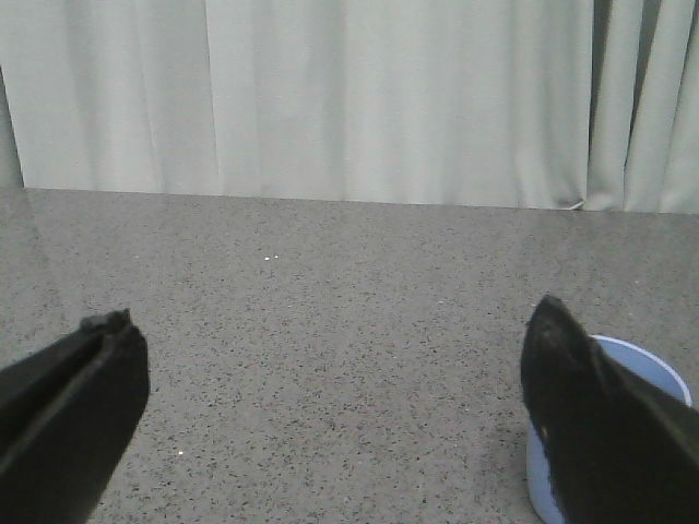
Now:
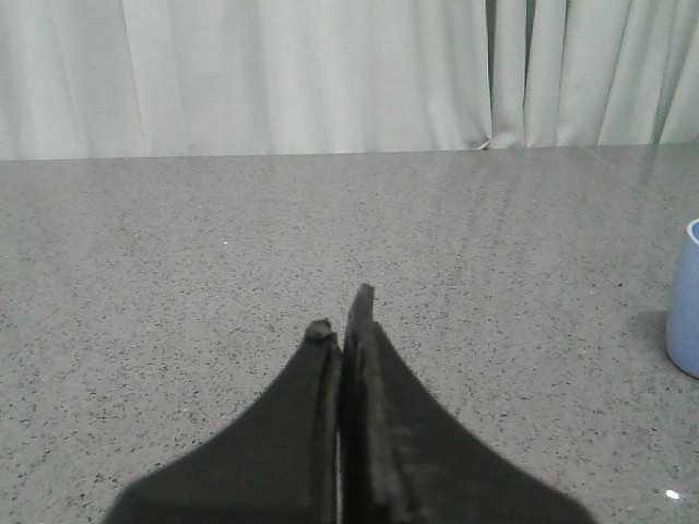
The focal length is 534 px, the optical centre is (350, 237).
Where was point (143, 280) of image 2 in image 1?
[202, 344]
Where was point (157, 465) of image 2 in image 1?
out of view
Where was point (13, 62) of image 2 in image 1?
[98, 96]
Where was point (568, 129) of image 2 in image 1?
[675, 194]
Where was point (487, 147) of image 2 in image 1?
[580, 208]
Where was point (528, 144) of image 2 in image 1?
[626, 208]
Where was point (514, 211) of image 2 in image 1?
[614, 292]
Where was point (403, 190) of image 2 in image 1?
[484, 255]
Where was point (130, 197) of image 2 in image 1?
[198, 241]
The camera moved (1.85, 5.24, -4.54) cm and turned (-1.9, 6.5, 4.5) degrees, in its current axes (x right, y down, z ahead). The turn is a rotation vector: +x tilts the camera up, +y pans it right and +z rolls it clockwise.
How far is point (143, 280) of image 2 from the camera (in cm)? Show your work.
In image 1: (202, 344)
Lens distortion: small
With the camera's turn undone = (202, 344) rotated by (1.9, -6.5, -4.5) degrees = (144, 343)
Disparity in y = 343 - 280 = 63 px
Pixels from centre = 343 - 237 = 106 px
Depth = (focal length · move down - pixels from centre · move ahead) / disparity = (534 · 5.24 - 106 · (-4.54)) / 63 = (2798.16 - (-481.24)) / 63 = 3279.4 / 63 = 52.1 cm
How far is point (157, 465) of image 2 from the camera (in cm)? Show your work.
In image 1: out of view, so can't triangulate
Depth by eye ≈ 33.1 cm
